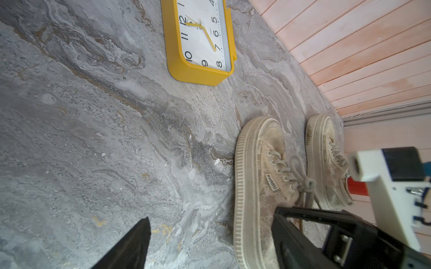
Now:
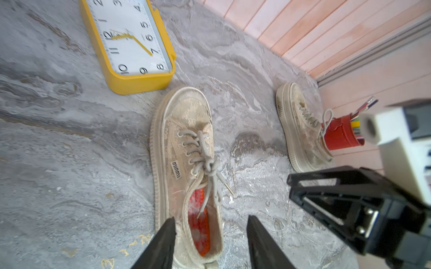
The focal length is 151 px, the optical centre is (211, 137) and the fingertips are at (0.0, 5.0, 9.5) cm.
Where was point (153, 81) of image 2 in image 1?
[211, 76]
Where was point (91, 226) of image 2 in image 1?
[123, 202]
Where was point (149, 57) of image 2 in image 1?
[212, 51]
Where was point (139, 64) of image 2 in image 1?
[202, 56]
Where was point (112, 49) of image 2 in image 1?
[183, 34]
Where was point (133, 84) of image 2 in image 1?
[193, 73]
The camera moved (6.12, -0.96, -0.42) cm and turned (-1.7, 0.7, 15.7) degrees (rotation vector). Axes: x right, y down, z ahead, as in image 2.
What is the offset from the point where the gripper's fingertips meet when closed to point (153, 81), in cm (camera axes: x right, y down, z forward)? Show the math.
In image 1: (211, 76)
Lens distortion: small
Without the rotation = (211, 76) rotated by (1.7, -0.7, -15.7) degrees = (192, 73)
Shift in x = 192 − 153 = 39 px
Pixels from centre = 192 − 211 = -19 px
Depth = (focal length × move right − pixels from centre × move ahead) ÷ shift = (151 × 6.12 − (-19) × (-0.42)) ÷ 39 = (924.12 − 7.98) ÷ 39 = 916.14 ÷ 39 = 23.5 cm
Right of the camera ≈ -9.0 cm
Down from the camera ≈ -8.2 cm
Offset = (right, down, depth) − fingertips = (-9.0, -8.2, 23.5) − (0.0, 5.0, 9.5) = (-9.0, -13.2, 14.0) cm
Between the fingers? no
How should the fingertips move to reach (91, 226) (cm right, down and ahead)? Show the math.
In image 1: (123, 202)
Lens distortion: small
Without the rotation = (123, 202) rotated by (1.7, -0.7, -15.7) degrees = (142, 219)
Shift in x = 142 − 91 = 51 px
Pixels from centre = 142 − 211 = -69 px
Depth = (focal length × move right − pixels from centre × move ahead) ÷ shift = (151 × 6.12 − (-69) × (-0.42)) ÷ 51 = (924.12 − 28.98) ÷ 51 = 895.14 ÷ 51 = 17.6 cm
Right of the camera ≈ -14.0 cm
Down from the camera ≈ 9.8 cm
Offset = (right, down, depth) − fingertips = (-14.0, 9.8, 17.6) − (0.0, 5.0, 9.5) = (-14.0, 4.8, 8.1) cm
Between the fingers? no
